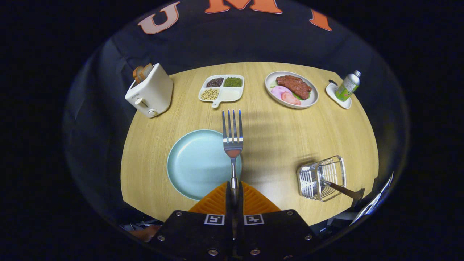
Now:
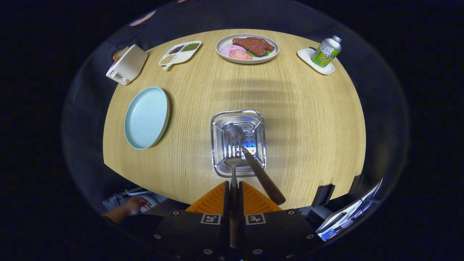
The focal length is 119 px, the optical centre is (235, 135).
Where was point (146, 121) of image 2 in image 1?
[203, 169]
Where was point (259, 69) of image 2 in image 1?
[308, 113]
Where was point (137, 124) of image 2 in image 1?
[187, 171]
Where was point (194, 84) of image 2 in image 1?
[256, 129]
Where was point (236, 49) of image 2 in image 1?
[284, 92]
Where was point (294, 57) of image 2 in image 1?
[324, 97]
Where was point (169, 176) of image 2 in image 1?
hidden
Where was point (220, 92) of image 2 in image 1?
[285, 137]
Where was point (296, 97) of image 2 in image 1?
[336, 134]
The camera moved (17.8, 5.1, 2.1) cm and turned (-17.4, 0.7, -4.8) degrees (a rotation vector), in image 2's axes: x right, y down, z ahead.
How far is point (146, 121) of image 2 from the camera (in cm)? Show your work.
In image 1: (203, 169)
Lens distortion: too large to triangulate
Depth by eye ≈ 29.0 cm
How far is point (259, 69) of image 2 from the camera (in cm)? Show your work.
In image 1: (308, 113)
Lens distortion: too large to triangulate
Depth by eye ≈ 27.7 cm
